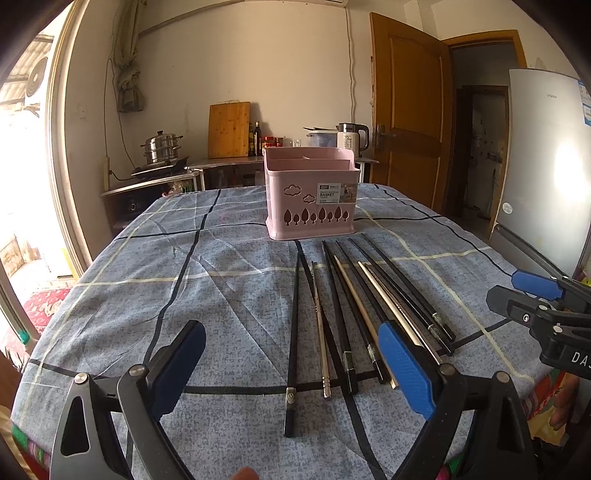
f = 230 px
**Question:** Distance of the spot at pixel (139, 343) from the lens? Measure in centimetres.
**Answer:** 16.9 cm.

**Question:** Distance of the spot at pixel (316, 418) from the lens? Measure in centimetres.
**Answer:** 12.7 cm.

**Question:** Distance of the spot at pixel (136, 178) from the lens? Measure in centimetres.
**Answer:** 121.4 cm.

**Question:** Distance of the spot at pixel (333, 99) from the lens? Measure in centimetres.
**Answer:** 145.5 cm.

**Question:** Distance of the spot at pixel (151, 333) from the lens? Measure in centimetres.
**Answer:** 18.3 cm.

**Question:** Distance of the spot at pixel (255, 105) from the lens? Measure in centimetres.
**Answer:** 141.3 cm.

